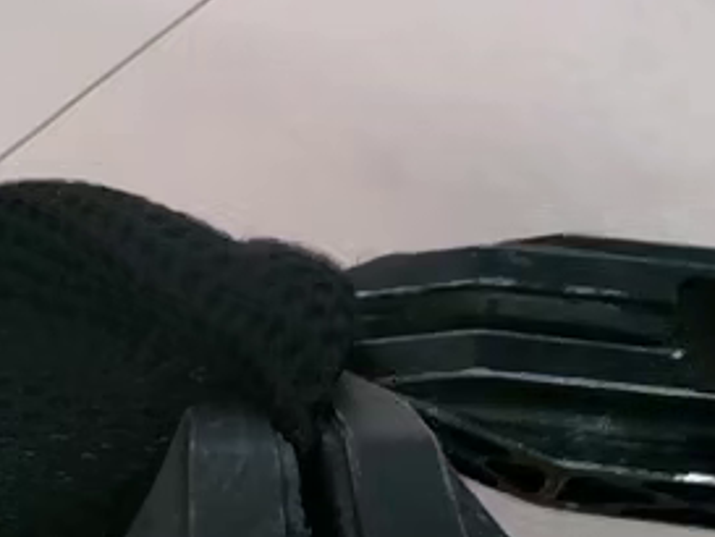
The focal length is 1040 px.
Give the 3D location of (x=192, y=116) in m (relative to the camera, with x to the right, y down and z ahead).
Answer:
(-0.046, -0.042, 0.288)

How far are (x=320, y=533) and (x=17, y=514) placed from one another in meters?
0.037

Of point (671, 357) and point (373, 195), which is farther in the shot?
point (373, 195)

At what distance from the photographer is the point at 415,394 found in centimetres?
11.2

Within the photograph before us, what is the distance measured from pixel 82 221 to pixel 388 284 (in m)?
0.034

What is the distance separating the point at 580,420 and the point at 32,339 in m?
0.060

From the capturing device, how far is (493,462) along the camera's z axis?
0.382 feet

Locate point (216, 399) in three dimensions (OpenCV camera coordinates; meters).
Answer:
(-0.012, 0.011, 0.086)

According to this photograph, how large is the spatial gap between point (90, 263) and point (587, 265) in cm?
5.8

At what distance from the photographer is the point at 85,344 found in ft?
0.338

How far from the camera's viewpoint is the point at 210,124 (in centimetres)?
28.6

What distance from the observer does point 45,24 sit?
30.7 centimetres

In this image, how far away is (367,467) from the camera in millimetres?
74

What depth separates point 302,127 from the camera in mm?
294

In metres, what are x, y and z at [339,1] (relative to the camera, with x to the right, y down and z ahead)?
(-0.007, -0.090, 0.358)

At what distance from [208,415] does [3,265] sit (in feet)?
0.128

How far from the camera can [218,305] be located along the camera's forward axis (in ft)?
0.307

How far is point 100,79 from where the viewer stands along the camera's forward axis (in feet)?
0.957

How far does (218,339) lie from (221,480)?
0.078 ft
